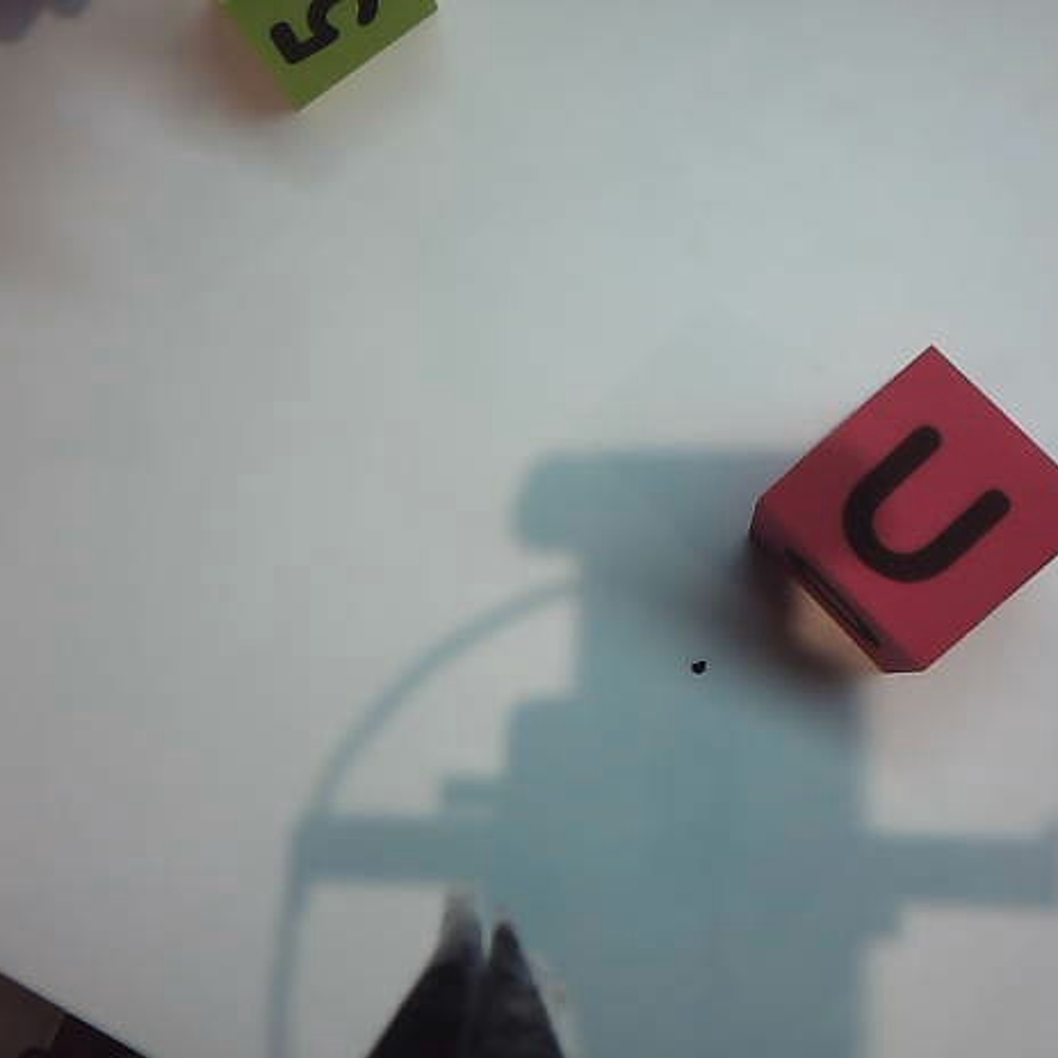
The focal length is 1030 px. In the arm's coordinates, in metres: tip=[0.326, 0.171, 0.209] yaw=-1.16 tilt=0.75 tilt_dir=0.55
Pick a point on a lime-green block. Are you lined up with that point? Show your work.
Lime-green block: at (315, 44)
Spot straight below the gripper: (634, 818)
Gap right in the picture ~ -0.088 m
Gap up in the picture ~ 0.208 m
Picture right, in the arm's axes = (cos(yaw), sin(yaw)) = (cos(-1.16), sin(-1.16)) = (0.399, -0.917)
Picture up, in the arm's axes = (-sin(yaw), cos(yaw)) = (0.917, 0.399)
Move = gap right * picture right + gap up * picture up = -0.088 * (0.399, -0.917) + 0.208 * (0.917, 0.399) = (0.156, 0.164) m
Goal = tip + move = (0.326, 0.171) + (0.156, 0.164) = (0.482, 0.335) m
Length of the move = sqrt(0.156**2 + 0.164**2) = 0.226 m
Lined up (within 0.02 m)? 0.226 >= 0.02, so no
